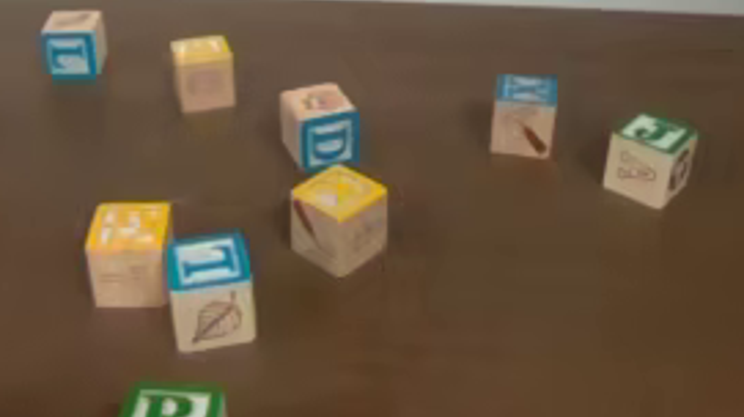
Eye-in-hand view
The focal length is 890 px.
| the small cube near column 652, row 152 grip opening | 4 cm |
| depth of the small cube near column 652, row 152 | 41 cm |
